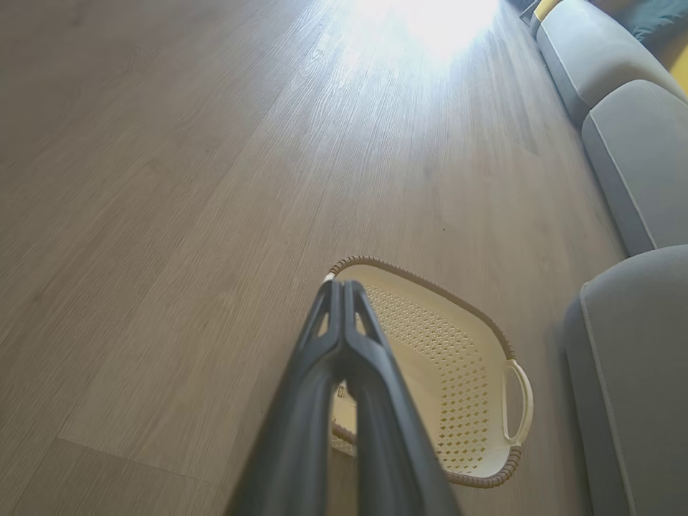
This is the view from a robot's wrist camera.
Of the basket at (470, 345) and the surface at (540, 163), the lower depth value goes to the basket at (470, 345).
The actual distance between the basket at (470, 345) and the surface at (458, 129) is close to 822 mm.
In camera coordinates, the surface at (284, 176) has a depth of 713 mm.
